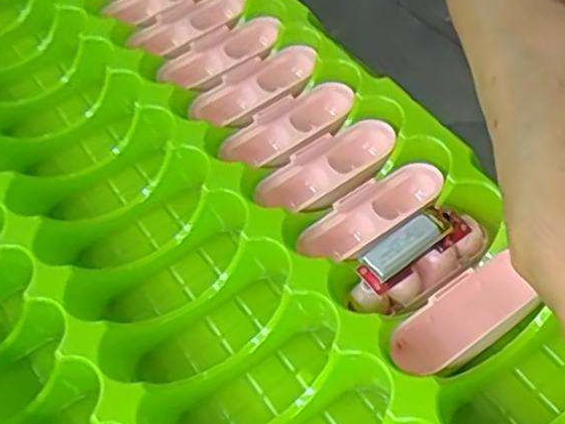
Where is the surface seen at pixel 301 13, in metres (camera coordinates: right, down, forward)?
(0.010, -0.090, 0.338)

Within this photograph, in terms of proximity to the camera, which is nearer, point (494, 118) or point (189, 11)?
point (494, 118)

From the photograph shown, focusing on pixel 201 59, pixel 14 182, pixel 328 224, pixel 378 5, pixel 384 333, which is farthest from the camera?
pixel 378 5

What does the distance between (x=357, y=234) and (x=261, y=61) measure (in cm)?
10.6

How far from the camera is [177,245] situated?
298mm

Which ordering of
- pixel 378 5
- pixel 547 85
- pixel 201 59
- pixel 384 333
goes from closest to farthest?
pixel 547 85, pixel 384 333, pixel 201 59, pixel 378 5

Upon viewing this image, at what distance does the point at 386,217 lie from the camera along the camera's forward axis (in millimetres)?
271

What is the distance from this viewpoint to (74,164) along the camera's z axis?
36.0 cm

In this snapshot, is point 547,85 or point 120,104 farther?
point 120,104

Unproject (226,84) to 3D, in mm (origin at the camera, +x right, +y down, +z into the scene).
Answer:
(-23, -56, 331)

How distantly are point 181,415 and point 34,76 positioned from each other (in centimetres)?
20.5

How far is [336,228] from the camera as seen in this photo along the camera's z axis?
278 mm

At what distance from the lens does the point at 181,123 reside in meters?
0.306

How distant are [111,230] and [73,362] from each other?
0.229 ft

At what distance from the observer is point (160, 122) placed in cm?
33.0

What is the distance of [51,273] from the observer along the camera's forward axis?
0.280m

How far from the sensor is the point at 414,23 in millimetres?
1402

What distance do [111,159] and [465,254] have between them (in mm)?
161

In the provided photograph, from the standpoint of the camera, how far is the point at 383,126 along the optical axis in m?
0.301

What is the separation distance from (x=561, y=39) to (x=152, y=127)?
19.3 cm

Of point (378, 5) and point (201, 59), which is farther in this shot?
point (378, 5)

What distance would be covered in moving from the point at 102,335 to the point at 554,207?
0.532 feet

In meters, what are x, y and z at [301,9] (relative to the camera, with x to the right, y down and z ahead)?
(0.010, -0.092, 0.339)
